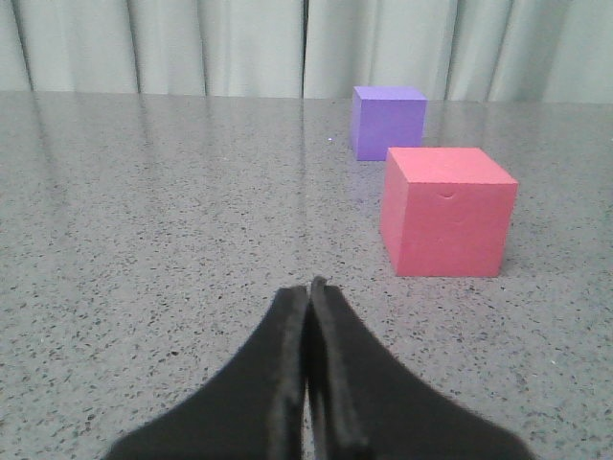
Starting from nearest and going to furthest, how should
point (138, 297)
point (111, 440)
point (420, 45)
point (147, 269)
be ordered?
point (111, 440) → point (138, 297) → point (147, 269) → point (420, 45)

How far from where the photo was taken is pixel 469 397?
198 millimetres

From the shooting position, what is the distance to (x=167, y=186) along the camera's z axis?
39.3cm

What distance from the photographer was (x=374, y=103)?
0.430 metres

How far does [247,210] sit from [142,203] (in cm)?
8.2

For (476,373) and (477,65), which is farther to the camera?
(477,65)

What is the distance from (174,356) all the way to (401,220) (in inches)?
5.49

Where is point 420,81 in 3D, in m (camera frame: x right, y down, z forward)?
(0.165, -0.184, 0.685)

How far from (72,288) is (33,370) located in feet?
0.200

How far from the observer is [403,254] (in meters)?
0.272

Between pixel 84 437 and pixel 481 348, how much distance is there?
173 mm

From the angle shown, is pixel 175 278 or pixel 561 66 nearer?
pixel 175 278

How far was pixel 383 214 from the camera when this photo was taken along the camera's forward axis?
31.5 centimetres

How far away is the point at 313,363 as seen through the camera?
0.101 m

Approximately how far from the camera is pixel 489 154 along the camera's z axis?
1.579 ft

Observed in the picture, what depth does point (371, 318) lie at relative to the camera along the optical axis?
0.796 feet

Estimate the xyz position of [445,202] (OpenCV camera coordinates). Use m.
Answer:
(0.075, -0.003, 0.256)

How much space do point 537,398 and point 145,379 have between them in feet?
0.545

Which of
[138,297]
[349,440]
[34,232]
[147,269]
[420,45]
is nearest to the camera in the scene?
[349,440]

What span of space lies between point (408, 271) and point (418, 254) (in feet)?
0.041

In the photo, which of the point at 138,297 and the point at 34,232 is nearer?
the point at 138,297

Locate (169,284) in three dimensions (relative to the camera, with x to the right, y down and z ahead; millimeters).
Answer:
(-78, 43, 266)

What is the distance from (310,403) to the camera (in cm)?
10.2
